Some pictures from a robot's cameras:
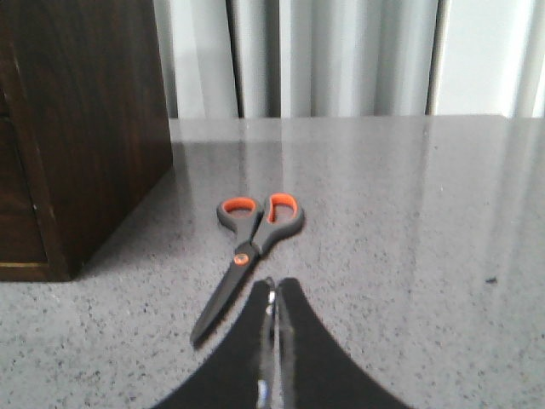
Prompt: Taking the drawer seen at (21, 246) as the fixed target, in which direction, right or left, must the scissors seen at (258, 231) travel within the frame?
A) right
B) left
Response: B

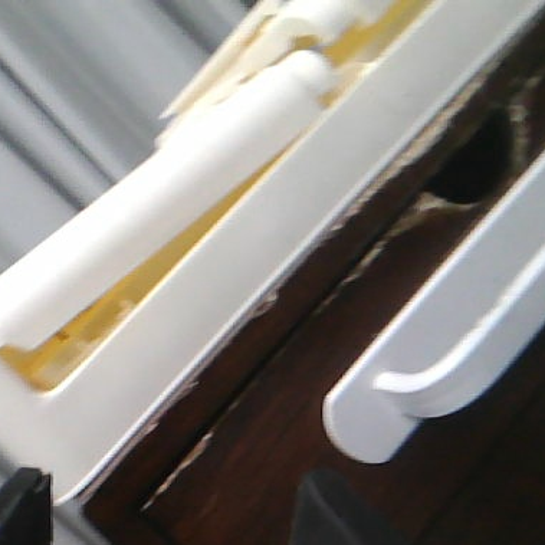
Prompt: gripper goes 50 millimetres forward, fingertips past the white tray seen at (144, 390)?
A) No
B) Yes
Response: A

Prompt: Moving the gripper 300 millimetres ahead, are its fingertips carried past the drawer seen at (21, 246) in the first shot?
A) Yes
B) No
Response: A

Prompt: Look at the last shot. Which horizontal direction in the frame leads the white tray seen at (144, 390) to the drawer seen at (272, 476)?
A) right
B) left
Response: A

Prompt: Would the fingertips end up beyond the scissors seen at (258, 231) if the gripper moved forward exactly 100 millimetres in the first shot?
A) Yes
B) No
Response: B

